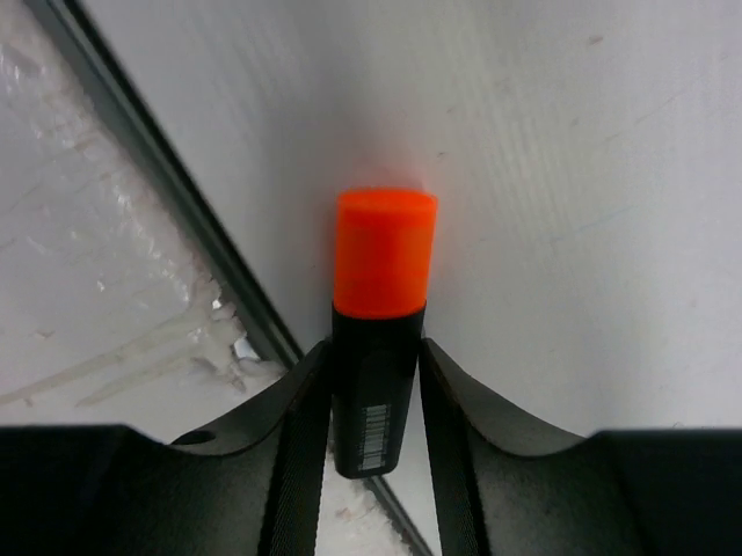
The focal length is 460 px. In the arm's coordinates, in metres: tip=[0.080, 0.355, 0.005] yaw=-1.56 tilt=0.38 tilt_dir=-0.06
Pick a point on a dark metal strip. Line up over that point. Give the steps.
Dark metal strip: pixel (175, 187)
Going straight down, the gripper lands at: (375, 340)
Gap right in the image ≈ -0.052 m
Gap up in the image ≈ 0.053 m
Image right, in the arm's axes = (cos(yaw), sin(yaw)) = (cos(-1.56), sin(-1.56)) = (0.011, -1.000)
Image up, in the arm's axes = (-sin(yaw), cos(yaw)) = (1.000, 0.011)
Move = gap right × image right + gap up × image up = -0.052 × (0.011, -1.000) + 0.053 × (1.000, 0.011) = (0.052, 0.053) m
New position = tip + move = (0.080, 0.355) + (0.052, 0.053) = (0.132, 0.408) m
Distance to move = √(0.052² + 0.053²) = 0.074 m
Lined up to begin with (within 0.02 m)? 0.074 ≥ 0.02, so no
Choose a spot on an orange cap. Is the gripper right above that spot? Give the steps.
Orange cap: pixel (385, 256)
Going straight down, the gripper lands at: (375, 340)
Gap right in the image ≈ 0.002 m
Gap up in the image ≈ 0.038 m
Image right, in the arm's axes = (cos(yaw), sin(yaw)) = (cos(-1.56), sin(-1.56)) = (0.011, -1.000)
Image up, in the arm's axes = (-sin(yaw), cos(yaw)) = (1.000, 0.011)
Move = gap right × image right + gap up × image up = 0.002 × (0.011, -1.000) + 0.038 × (1.000, 0.011) = (0.038, -0.002) m
New position = tip + move = (0.080, 0.355) + (0.038, -0.002) = (0.118, 0.353) m
Distance to move = √(0.038² + (-0.002)²) = 0.038 m
Lined up (within 0.02 m)? 0.038 ≥ 0.02, so no
